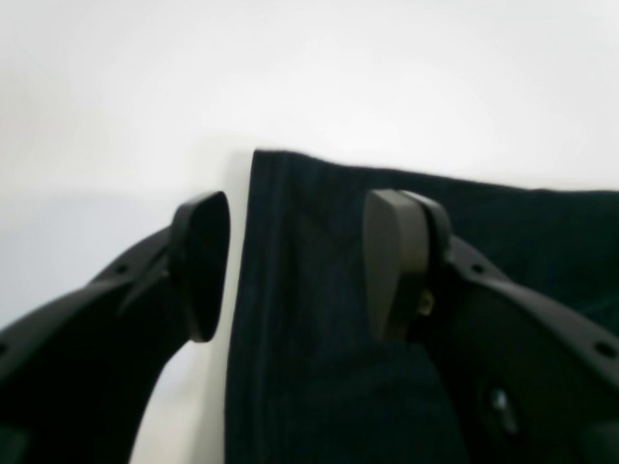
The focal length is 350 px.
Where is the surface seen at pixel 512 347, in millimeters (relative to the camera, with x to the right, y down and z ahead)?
(38, 22, 65)

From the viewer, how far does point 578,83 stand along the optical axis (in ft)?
0.668

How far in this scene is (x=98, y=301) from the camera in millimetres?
67

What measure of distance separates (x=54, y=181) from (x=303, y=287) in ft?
0.460

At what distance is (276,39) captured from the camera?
204 millimetres

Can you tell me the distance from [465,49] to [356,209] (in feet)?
0.391

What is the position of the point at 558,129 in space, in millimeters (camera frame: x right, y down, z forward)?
(139, -57, 197)

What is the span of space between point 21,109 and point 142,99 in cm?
6.6

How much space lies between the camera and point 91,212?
0.580 ft

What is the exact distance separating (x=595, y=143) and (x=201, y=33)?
9.12 inches

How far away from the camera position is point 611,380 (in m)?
0.049

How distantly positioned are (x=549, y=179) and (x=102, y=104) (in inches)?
9.70

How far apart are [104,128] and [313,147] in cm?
11.3

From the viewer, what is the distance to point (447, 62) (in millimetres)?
203

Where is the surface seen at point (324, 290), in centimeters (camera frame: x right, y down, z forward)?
(0.7, 2.9, 17.1)

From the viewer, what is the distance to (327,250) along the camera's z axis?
0.175 m

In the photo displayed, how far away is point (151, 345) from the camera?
0.079 metres

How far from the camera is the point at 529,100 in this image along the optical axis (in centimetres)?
20.0
